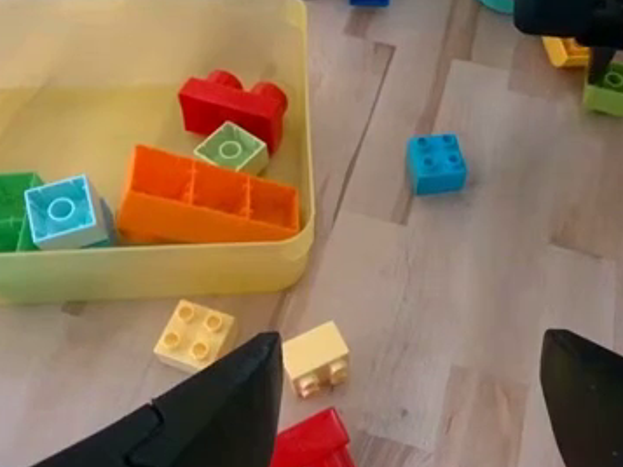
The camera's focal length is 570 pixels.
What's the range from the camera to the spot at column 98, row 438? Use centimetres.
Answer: Estimated at 6.6 centimetres.
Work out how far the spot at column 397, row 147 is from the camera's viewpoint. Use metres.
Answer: I'd say 0.383 metres.
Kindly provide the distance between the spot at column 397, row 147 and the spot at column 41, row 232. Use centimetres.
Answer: Around 22.0 centimetres.
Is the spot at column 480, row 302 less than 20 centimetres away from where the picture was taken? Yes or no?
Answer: no
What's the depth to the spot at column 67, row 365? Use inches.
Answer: It's about 12.4 inches away.
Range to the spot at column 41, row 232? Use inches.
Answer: It's about 12.1 inches away.
